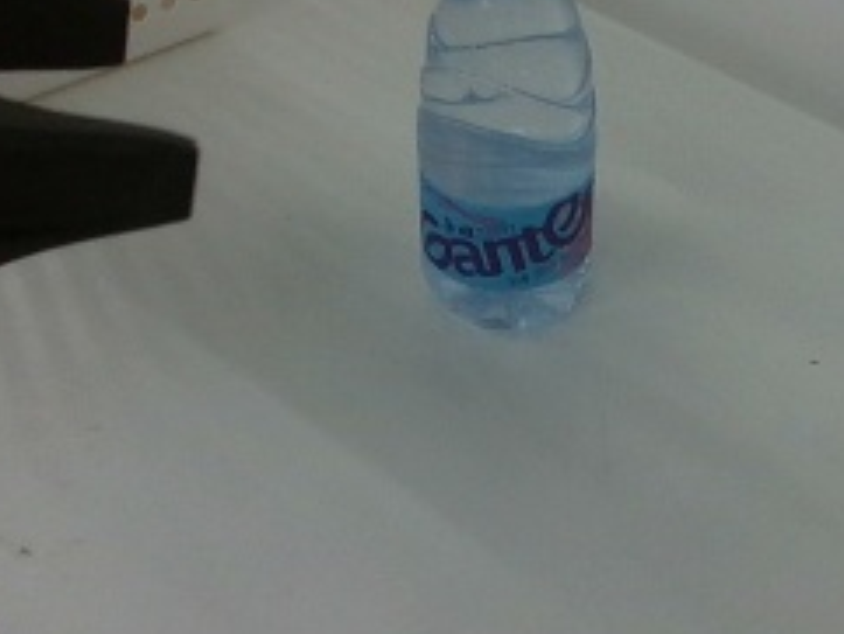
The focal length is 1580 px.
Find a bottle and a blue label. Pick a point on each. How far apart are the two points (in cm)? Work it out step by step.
Bottle: at (506, 124), depth ≈ 54.7 cm
Blue label: at (506, 250), depth ≈ 57.6 cm
Difference in the image plane ≈ 4.2 cm
Depth difference = 57.6 - 54.7 = 2.9 cm
Straight-line distance = √(difference in the image plane² + depth difference²) = √(4.2² + 2.9²) = 5.1 cm
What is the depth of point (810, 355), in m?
0.604
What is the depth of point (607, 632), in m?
0.496
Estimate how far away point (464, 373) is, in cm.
58.5
